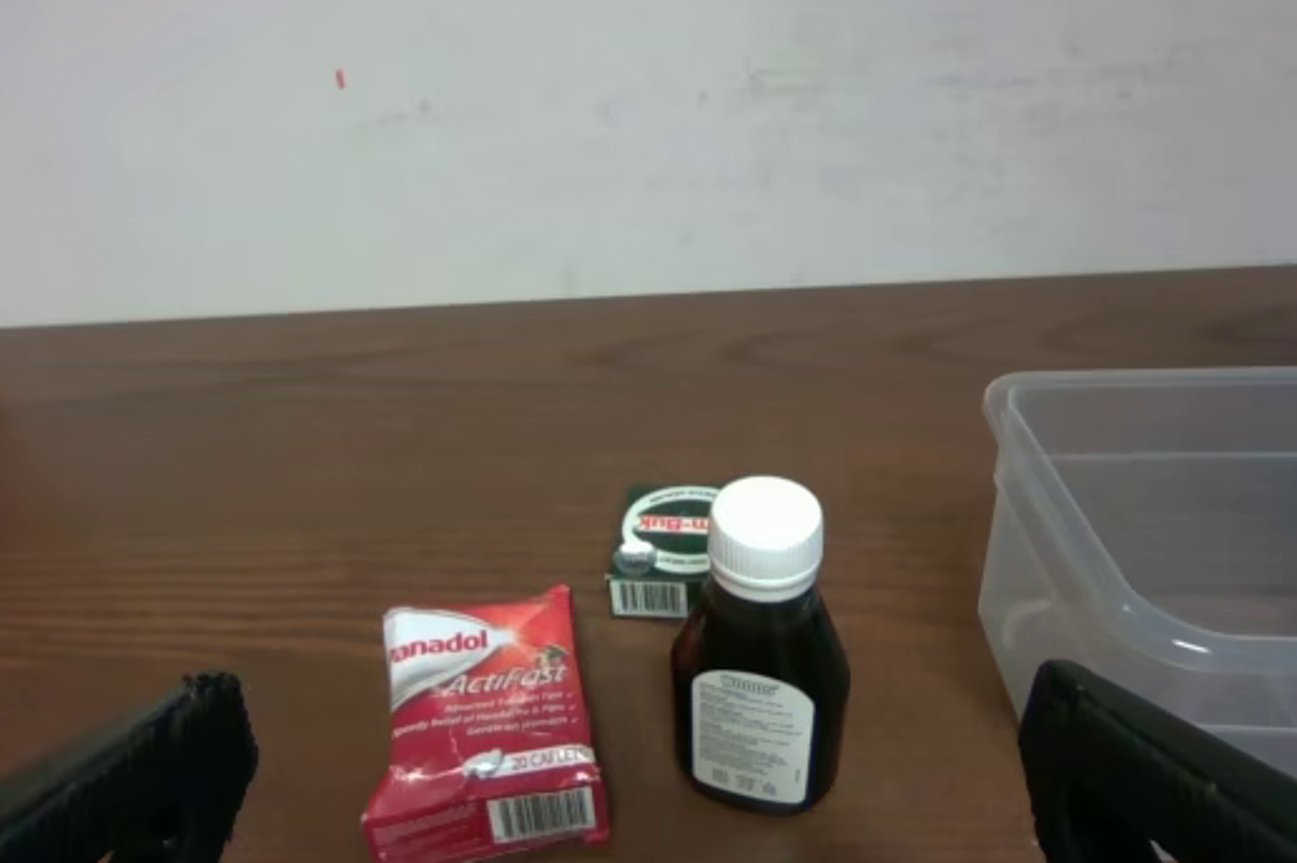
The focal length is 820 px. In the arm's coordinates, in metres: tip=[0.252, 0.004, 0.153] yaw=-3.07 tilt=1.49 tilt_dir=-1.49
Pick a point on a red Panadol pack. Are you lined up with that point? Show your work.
Red Panadol pack: at (490, 791)
Spot straight below the gripper: below the picture
Error right in the picture ≈ -0.042 m
Error up in the picture ≈ 0.082 m
Picture right, in the arm's axes = (cos(yaw), sin(yaw)) = (cos(-3.07), sin(-3.07)) = (-0.997, -0.072)
Picture up, in the arm's axes = (-sin(yaw), cos(yaw)) = (0.072, -0.997)
Move = error right × picture right + error up × picture up = -0.042 × (-0.997, -0.072) + 0.082 × (0.072, -0.997) = (0.048, -0.079) m
New position = tip + move = (0.252, 0.004) + (0.048, -0.079) = (0.300, -0.075) m
Length of the move = √(0.048² + (-0.079)²) = 0.092 m
Lined up (within 0.02 m)? 0.092 ≥ 0.02, so no
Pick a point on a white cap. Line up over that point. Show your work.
White cap: at (763, 510)
Spot straight below the gripper: below the picture
Error right in the picture ≈ 0.037 m
Error up in the picture ≈ 0.107 m
Picture right, in the arm's axes = (cos(yaw), sin(yaw)) = (cos(-3.07), sin(-3.07)) = (-0.997, -0.072)
Picture up, in the arm's axes = (-sin(yaw), cos(yaw)) = (0.072, -0.997)
Move = error right × picture right + error up × picture up = 0.037 × (-0.997, -0.072) + 0.107 × (0.072, -0.997) = (-0.029, -0.109) m
New position = tip + move = (0.252, 0.004) + (-0.029, -0.109) = (0.223, -0.105) m
Length of the move = √((-0.029)² + (-0.109)²) = 0.113 m
Lined up before the move (within 0.02 m)? 0.113 ≥ 0.02, so no
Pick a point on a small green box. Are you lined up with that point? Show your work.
Small green box: at (656, 573)
Spot straight below the gripper: below the picture
Error right in the picture ≈ 0.010 m
Error up in the picture ≈ 0.183 m
Picture right, in the arm's axes = (cos(yaw), sin(yaw)) = (cos(-3.07), sin(-3.07)) = (-0.997, -0.072)
Picture up, in the arm's axes = (-sin(yaw), cos(yaw)) = (0.072, -0.997)
Move = error right × picture right + error up × picture up = 0.010 × (-0.997, -0.072) + 0.183 × (0.072, -0.997) = (0.003, -0.183) m
New position = tip + move = (0.252, 0.004) + (0.003, -0.183) = (0.255, -0.179) m
Length of the move = √(0.003² + (-0.183)²) = 0.183 m
Lined up (within 0.02 m)? 0.183 ≥ 0.02, so no
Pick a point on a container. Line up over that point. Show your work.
Container: at (1197, 568)
Spot straight below the gripper: below the picture
Error right in the picture ≈ 0.227 m
Error up in the picture ≈ 0.182 m
Picture right, in the arm's axes = (cos(yaw), sin(yaw)) = (cos(-3.07), sin(-3.07)) = (-0.997, -0.072)
Picture up, in the arm's axes = (-sin(yaw), cos(yaw)) = (0.072, -0.997)
Move = error right × picture right + error up × picture up = 0.227 × (-0.997, -0.072) + 0.182 × (0.072, -0.997) = (-0.213, -0.198) m
New position = tip + move = (0.252, 0.004) + (-0.213, -0.198) = (0.039, -0.194) m
Length of the move = √((-0.213)² + (-0.198)²) = 0.291 m
Lined up before the move (within 0.02 m)? 0.291 ≥ 0.02, so no
